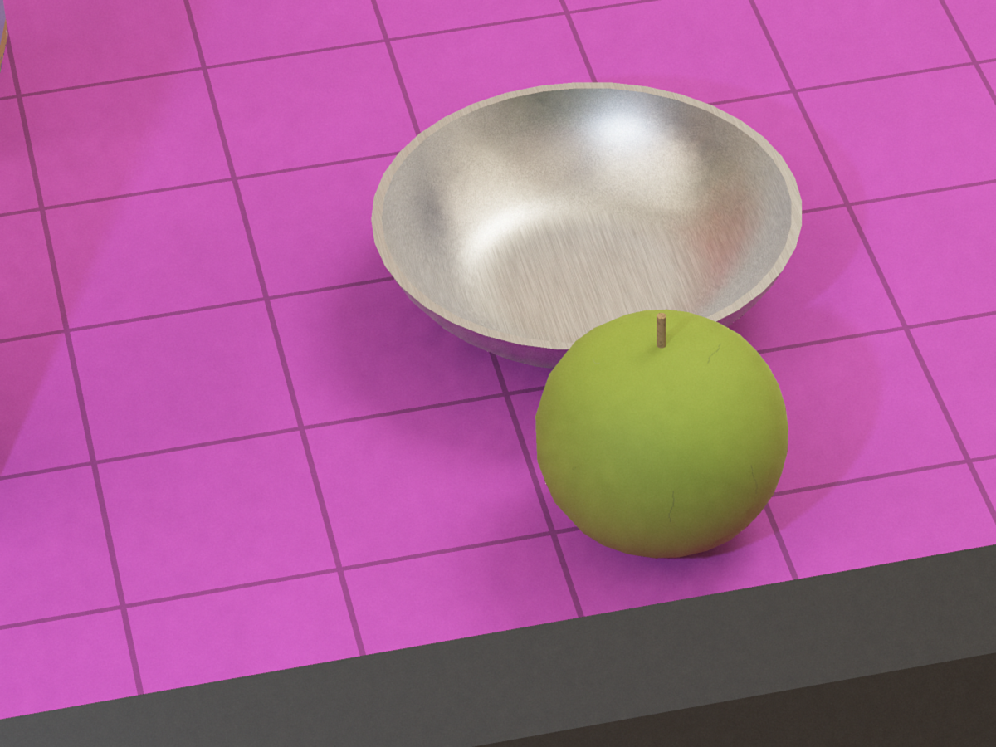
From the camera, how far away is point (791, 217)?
3.528ft

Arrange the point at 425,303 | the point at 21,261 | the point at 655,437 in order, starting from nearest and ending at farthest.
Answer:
the point at 655,437 < the point at 425,303 < the point at 21,261

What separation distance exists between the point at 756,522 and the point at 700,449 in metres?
0.058

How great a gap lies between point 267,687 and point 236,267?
626 millimetres

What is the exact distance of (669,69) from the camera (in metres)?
1.184

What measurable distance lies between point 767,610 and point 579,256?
608 millimetres

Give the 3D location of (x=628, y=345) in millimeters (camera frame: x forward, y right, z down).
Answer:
(987, 35, -7)

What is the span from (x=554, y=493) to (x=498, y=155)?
16.0 centimetres

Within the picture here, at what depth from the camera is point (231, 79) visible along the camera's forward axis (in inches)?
46.75

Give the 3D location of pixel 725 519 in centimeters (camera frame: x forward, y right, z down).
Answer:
(98.5, 6.0, 3.9)

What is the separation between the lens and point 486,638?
50.1 cm

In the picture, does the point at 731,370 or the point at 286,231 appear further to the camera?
the point at 286,231

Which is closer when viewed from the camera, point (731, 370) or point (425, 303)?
point (731, 370)

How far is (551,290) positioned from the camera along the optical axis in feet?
3.597

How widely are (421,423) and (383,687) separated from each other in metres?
0.565

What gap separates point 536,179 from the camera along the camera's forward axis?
1126 millimetres

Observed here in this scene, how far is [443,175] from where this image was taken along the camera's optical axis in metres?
1.114

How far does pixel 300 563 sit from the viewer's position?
1017 millimetres

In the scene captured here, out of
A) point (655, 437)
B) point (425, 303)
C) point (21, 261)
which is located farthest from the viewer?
point (21, 261)

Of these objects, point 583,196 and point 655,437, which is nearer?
point 655,437

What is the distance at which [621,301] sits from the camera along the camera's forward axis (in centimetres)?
109.1

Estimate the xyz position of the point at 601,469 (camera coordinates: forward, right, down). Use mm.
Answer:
(977, 27, 25)

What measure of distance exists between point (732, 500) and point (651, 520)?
0.87 inches
